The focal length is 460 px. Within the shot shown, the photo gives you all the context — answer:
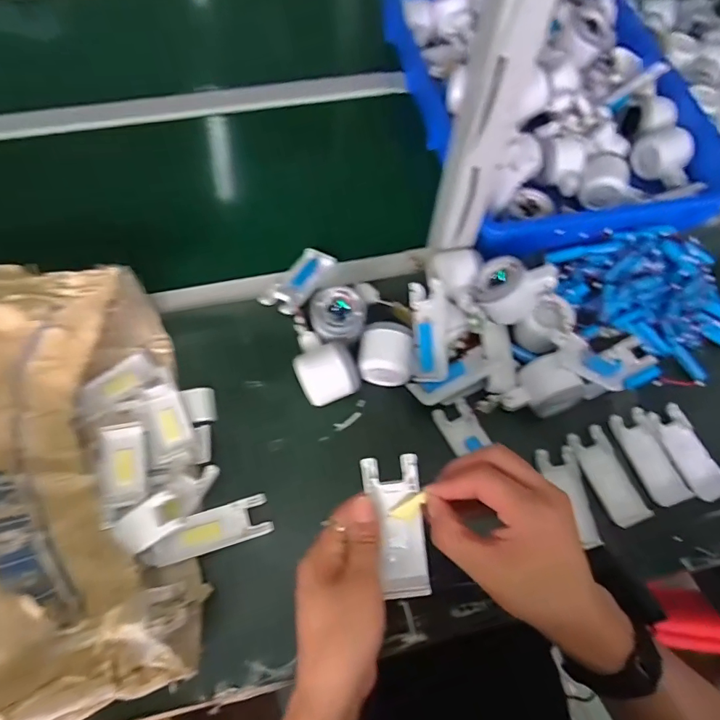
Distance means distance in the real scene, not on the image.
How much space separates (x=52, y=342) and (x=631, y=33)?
93.1cm

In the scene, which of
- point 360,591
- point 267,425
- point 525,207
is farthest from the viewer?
point 525,207

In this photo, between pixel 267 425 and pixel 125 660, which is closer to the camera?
pixel 125 660

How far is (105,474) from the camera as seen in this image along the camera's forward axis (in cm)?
45.4

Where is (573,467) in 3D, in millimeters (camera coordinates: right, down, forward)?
(231, 118, 484)

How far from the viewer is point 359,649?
279mm

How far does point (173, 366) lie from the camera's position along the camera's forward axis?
531 mm

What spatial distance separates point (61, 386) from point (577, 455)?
0.534m

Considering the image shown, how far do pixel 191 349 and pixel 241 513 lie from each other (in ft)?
0.667

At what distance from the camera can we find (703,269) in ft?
1.936

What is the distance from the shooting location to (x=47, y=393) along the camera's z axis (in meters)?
0.450

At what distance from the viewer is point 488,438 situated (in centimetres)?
49.4

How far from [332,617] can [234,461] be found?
0.238 m

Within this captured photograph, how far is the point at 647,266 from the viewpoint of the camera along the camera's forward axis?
567mm

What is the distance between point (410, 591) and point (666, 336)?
46.0cm

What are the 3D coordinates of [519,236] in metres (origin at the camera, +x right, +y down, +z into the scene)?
(0.207, -0.156, 0.610)

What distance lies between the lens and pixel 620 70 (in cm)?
68.3

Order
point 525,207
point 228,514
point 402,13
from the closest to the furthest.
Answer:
point 228,514 < point 525,207 < point 402,13

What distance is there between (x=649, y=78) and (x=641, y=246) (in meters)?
0.249

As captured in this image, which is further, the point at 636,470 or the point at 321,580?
the point at 636,470

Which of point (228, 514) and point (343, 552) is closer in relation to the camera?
point (343, 552)

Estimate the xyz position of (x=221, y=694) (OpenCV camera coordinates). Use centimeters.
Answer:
(-12.4, 30.2, 39.6)

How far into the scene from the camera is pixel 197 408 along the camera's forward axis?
50.9cm
